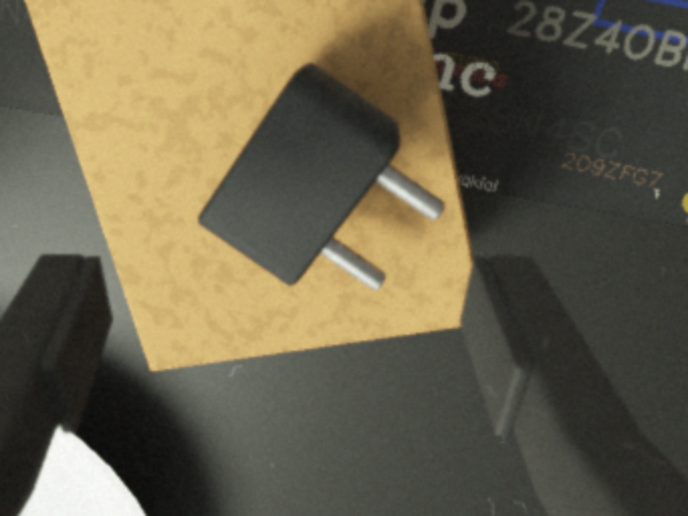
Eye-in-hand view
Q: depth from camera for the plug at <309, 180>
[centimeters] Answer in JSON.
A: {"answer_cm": 11}
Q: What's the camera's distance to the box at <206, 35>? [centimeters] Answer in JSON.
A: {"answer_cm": 12}
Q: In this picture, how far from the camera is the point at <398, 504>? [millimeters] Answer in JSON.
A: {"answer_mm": 222}
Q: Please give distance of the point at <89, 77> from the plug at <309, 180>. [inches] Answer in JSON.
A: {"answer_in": 2}
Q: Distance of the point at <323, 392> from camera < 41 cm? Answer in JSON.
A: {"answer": true}
